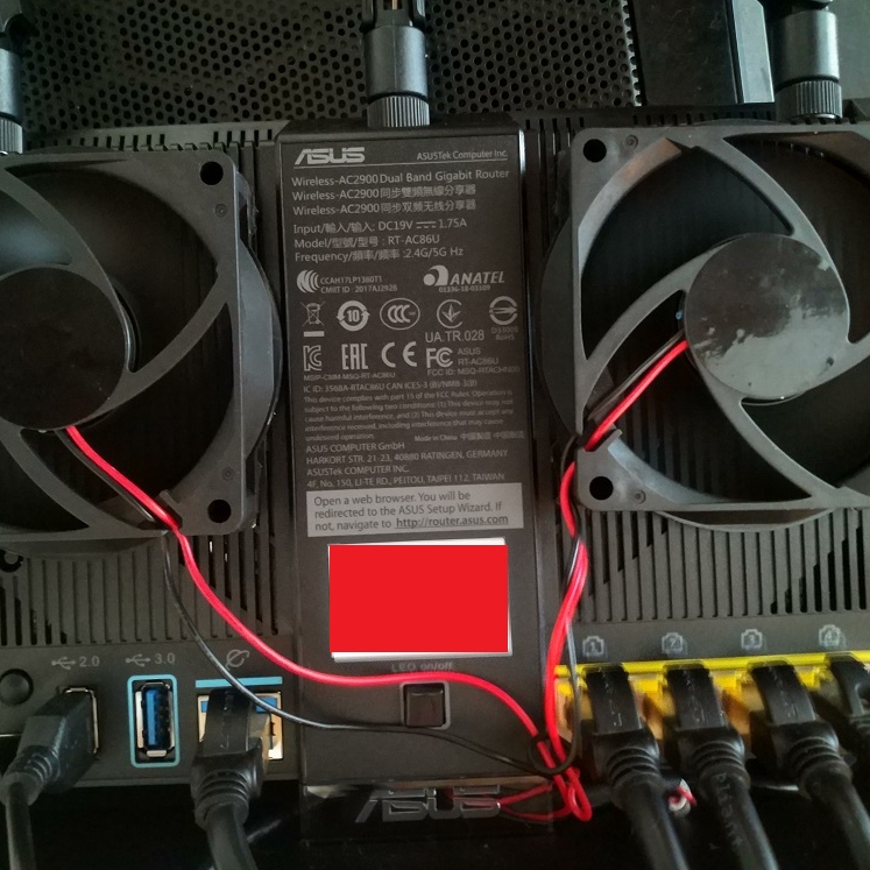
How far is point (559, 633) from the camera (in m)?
0.160
